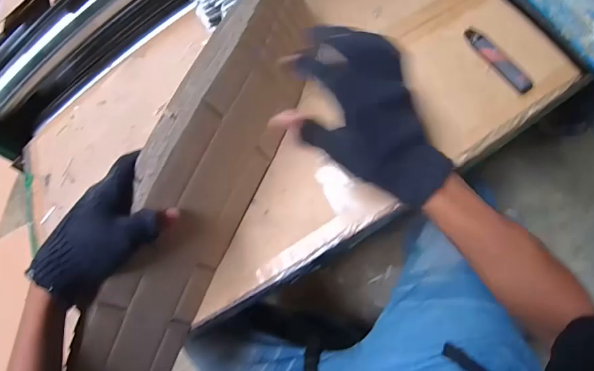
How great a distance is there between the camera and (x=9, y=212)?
1.945 metres

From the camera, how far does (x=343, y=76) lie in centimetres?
34.9

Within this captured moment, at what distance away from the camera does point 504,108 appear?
42.4cm

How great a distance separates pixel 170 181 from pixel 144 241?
0.063 m

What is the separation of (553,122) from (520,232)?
104.9cm

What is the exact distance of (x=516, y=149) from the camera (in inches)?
46.16

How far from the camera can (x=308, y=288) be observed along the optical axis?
1242 millimetres

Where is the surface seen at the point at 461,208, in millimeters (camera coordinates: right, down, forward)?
(148, 21, 351)

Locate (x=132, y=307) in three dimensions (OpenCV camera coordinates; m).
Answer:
(-0.166, 0.122, 0.378)

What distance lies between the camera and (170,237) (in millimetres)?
390

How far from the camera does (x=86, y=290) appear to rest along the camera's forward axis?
13.21 inches

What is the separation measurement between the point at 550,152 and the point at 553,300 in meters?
1.033

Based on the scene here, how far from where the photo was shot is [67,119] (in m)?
0.679

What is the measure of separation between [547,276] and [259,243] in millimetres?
311

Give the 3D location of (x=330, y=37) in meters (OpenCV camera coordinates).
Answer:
(0.029, -0.131, 0.348)

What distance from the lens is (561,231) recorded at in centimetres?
105.6
